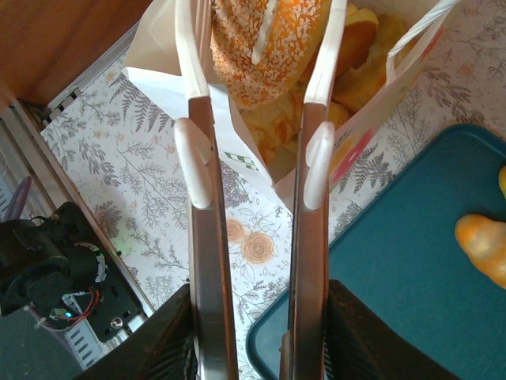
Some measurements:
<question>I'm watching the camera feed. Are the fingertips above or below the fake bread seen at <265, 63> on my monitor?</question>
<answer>below</answer>
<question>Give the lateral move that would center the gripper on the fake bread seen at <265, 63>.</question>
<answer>0.1 in to the right</answer>
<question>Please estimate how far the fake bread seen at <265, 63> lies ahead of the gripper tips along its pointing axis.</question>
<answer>~3.1 in</answer>
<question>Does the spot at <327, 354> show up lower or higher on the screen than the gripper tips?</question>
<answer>lower</answer>
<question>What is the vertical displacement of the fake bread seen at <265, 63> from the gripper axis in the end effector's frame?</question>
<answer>2.4 in up</answer>
